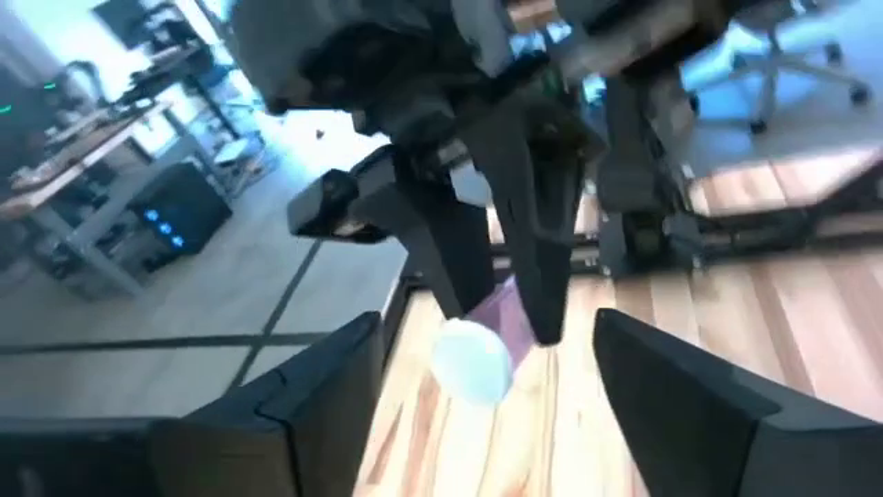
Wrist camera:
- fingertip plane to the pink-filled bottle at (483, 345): 0.016 m
